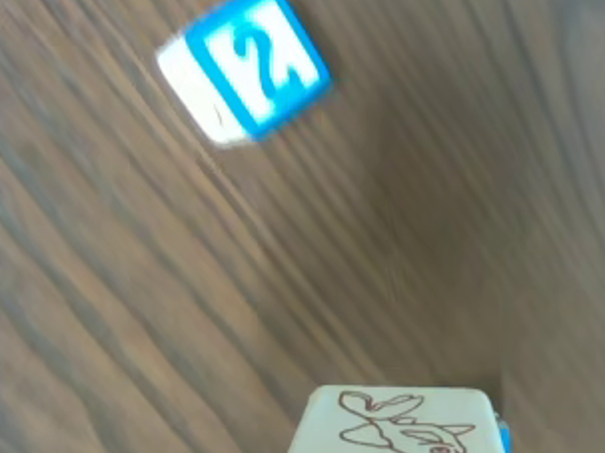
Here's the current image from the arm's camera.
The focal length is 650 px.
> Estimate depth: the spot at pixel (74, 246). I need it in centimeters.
18.4 cm
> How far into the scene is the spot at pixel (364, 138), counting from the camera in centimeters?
21.7 cm
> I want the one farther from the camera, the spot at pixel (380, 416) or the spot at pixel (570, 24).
the spot at pixel (570, 24)
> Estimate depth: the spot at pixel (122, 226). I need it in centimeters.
18.9 cm
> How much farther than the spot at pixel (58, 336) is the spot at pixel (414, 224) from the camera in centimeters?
4.3 cm
